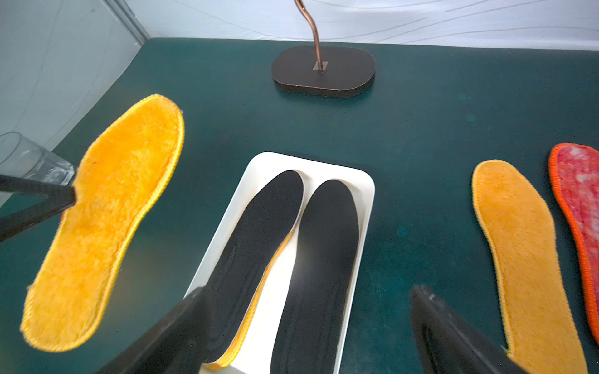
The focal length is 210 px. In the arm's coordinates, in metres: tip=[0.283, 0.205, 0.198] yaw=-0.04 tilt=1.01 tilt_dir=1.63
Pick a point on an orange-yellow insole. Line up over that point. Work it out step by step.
Orange-yellow insole: pixel (129, 160)
Where the gripper would land: (331, 312)
Gap right in the image ~ -0.195 m
Gap up in the image ~ 0.125 m
Image right, in the arm's axes = (cos(yaw), sin(yaw)) = (cos(-0.04), sin(-0.04)) = (0.999, -0.040)
Image up, in the arm's axes = (-sin(yaw), cos(yaw)) = (0.040, 0.999)
Move = gap right * image right + gap up * image up = -0.195 * (0.999, -0.040) + 0.125 * (0.040, 0.999) = (-0.190, 0.133) m
Target = tip + move = (0.283, 0.205) + (-0.190, 0.133) = (0.093, 0.338) m
Distance to move = sqrt((-0.190)**2 + 0.133**2) = 0.232 m
Already lined up (within 0.02 m)? 0.232 >= 0.02, so no
